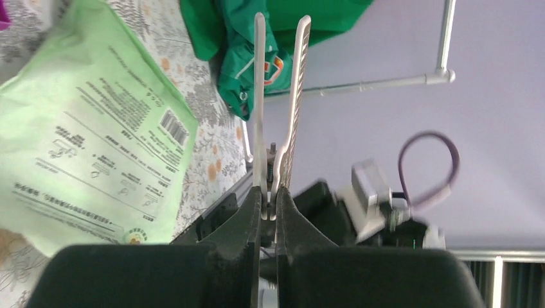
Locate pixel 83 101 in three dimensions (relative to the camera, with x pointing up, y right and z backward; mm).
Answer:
(55, -187, -268)

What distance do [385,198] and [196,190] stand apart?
37.0cm

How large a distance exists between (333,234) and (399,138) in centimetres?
60.3

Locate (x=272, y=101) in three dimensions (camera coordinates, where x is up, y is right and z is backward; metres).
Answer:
(0.171, -0.005, -0.842)

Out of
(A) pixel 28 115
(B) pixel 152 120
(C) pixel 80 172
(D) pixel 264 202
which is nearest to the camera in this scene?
(D) pixel 264 202

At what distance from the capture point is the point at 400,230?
32.8 cm

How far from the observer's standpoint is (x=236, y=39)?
579mm

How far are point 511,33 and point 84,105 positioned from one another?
90.6 centimetres

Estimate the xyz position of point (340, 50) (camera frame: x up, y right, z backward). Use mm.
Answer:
(299, 188, -770)

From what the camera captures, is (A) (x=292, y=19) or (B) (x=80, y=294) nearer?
(B) (x=80, y=294)

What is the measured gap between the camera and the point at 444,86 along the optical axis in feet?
2.41

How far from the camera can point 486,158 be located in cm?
75.2

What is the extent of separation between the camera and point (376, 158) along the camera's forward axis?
82.2 cm

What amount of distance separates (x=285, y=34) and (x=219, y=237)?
798 millimetres

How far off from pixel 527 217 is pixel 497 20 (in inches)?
21.17

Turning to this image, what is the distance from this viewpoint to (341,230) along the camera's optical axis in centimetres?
28.5

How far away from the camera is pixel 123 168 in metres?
0.33

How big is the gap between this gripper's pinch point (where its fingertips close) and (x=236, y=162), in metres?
0.62

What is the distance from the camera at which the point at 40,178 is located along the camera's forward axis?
9.33 inches

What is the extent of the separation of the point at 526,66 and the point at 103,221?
95.0cm

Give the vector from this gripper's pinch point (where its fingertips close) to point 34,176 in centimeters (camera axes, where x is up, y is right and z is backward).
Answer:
(0.2, -20.2, -8.3)

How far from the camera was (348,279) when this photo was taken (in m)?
0.03

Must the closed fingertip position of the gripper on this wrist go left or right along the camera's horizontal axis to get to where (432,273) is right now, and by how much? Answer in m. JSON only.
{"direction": "right", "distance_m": 0.021}

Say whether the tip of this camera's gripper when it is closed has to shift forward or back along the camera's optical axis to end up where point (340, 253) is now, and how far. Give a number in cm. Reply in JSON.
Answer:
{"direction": "back", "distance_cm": 11.6}

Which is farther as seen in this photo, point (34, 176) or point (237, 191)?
point (237, 191)

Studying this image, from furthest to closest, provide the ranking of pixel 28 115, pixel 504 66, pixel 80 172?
pixel 504 66 > pixel 80 172 > pixel 28 115
